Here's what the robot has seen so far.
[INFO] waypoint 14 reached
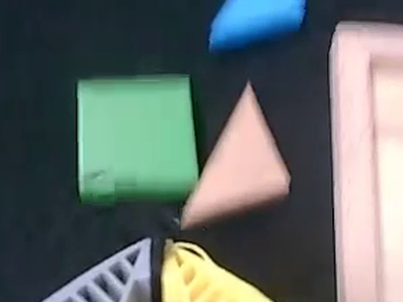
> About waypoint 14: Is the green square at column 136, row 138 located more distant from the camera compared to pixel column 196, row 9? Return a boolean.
False
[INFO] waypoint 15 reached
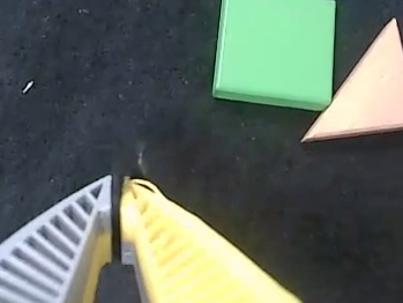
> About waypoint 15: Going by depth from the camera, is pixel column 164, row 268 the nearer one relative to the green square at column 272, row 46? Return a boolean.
True
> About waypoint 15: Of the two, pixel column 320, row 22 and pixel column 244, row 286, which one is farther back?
pixel column 320, row 22
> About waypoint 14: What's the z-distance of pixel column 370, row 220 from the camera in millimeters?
181
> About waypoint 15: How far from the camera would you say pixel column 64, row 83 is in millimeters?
161
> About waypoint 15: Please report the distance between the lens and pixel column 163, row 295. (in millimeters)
95
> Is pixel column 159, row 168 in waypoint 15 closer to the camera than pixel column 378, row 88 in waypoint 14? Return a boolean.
True
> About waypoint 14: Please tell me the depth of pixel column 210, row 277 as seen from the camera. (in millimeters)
117
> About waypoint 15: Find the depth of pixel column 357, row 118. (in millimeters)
161
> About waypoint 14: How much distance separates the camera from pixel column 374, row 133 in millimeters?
196
